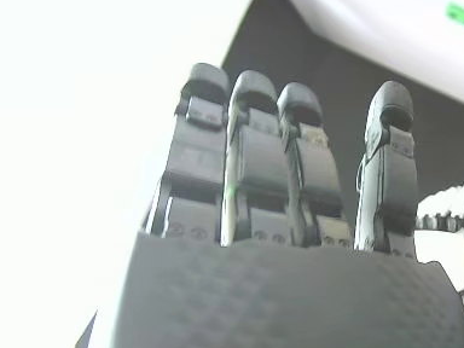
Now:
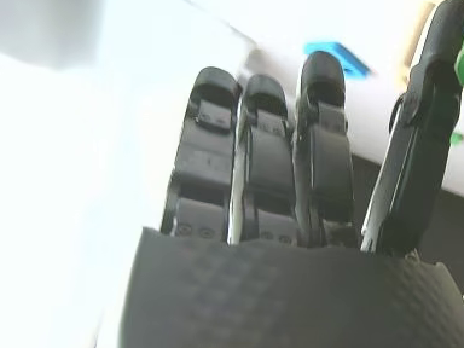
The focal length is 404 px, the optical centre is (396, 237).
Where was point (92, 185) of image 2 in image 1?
[142, 61]
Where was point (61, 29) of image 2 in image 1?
out of view
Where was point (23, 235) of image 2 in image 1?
[82, 101]
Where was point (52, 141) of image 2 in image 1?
[109, 13]
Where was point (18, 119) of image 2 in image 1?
out of view
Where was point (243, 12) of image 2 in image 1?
out of view
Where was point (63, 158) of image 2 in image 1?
[118, 31]
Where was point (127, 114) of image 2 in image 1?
out of view
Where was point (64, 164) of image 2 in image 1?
[118, 37]
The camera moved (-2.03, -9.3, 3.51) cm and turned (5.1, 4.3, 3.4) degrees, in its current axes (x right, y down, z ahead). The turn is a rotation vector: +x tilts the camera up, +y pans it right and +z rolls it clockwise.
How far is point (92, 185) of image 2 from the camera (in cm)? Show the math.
Match in image 1: (142, 61)
Lens distortion: too large to triangulate
Depth ≈ 43.0 cm
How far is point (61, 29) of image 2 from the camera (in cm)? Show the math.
Match in image 1: out of view, so can't triangulate
Depth ≈ 34.1 cm
